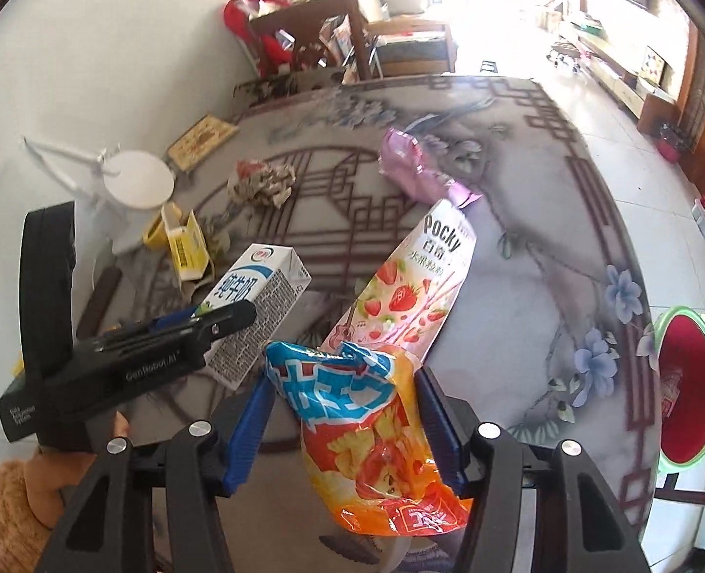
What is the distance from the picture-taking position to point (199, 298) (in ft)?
1.164

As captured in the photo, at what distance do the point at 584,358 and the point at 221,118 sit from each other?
1.089 meters

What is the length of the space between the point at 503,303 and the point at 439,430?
0.209 m

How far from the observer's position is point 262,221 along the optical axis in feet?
1.272

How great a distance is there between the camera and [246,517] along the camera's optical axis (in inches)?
8.44

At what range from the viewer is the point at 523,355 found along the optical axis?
0.751ft

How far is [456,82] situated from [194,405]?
2.233ft

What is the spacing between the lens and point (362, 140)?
42.0 cm

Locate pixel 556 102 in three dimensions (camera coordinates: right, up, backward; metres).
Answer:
(0.383, 0.348, -0.378)

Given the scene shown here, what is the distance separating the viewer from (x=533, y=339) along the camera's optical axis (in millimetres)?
232

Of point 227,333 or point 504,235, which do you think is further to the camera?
point 504,235

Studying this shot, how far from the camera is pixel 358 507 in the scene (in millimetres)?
108

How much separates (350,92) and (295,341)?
0.507 m

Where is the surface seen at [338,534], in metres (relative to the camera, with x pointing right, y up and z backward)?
(-0.010, -0.215, -0.193)

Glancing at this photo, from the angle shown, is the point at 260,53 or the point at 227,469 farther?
the point at 260,53

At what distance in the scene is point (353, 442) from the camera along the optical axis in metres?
0.106

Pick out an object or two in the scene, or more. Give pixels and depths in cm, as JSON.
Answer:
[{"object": "table", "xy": [527, 244], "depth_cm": 27.5}]

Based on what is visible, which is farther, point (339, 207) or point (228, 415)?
point (339, 207)
